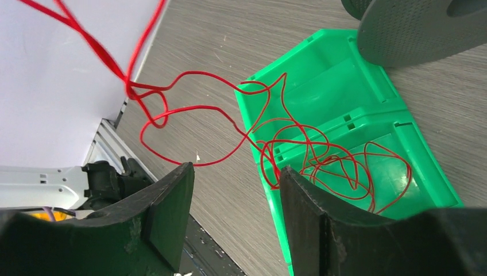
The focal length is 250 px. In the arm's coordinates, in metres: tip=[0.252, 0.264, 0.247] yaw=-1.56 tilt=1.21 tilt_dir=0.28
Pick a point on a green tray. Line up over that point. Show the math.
Green tray: pixel (344, 100)
Going straight down, the gripper lands at: (335, 189)
Error right in the picture ~ 0.025 m
Error up in the picture ~ 0.122 m
Picture right, in the arm's axes = (cos(yaw), sin(yaw)) = (cos(-1.56), sin(-1.56)) = (0.011, -1.000)
Picture up, in the arm's axes = (-sin(yaw), cos(yaw)) = (1.000, 0.011)
Move = error right * picture right + error up * picture up = 0.025 * (0.011, -1.000) + 0.122 * (1.000, 0.011) = (0.122, -0.024) m
New position = tip + move = (0.252, 0.264) + (0.122, -0.024) = (0.374, 0.240) m
Distance to move = sqrt(0.122**2 + (-0.024)**2) = 0.124 m
Lined up before the move (within 0.02 m)? 0.124 >= 0.02, so no
